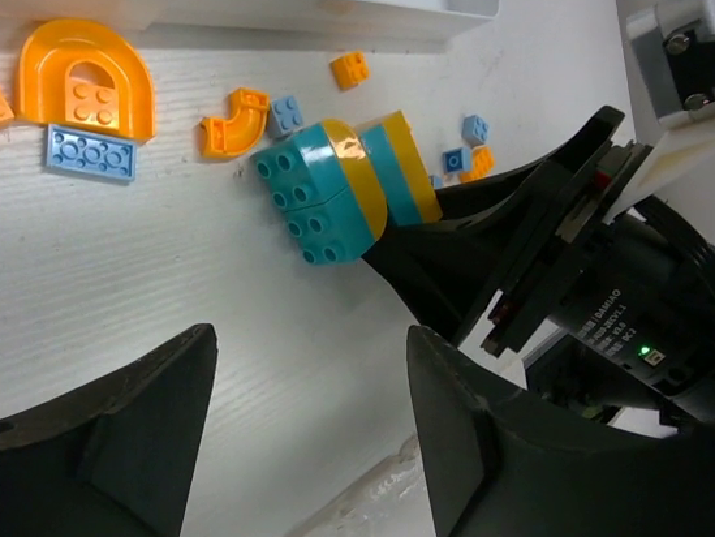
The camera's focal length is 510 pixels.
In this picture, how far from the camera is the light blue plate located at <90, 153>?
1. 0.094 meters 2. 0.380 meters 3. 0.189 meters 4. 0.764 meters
3
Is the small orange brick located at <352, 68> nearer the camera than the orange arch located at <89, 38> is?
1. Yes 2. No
2
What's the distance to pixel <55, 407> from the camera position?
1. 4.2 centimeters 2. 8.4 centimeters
2
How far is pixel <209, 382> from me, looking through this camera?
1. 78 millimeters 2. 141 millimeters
2
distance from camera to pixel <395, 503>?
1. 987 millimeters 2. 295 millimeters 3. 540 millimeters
2
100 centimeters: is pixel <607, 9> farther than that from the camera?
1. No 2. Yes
1
